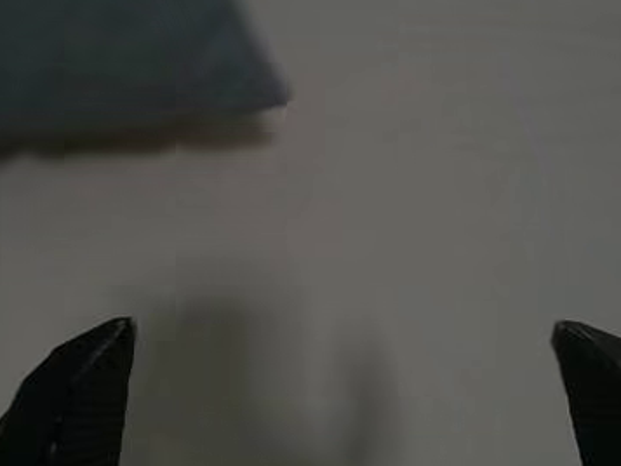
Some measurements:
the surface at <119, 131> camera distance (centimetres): 30.9
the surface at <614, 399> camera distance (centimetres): 9.4
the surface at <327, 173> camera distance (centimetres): 32.0
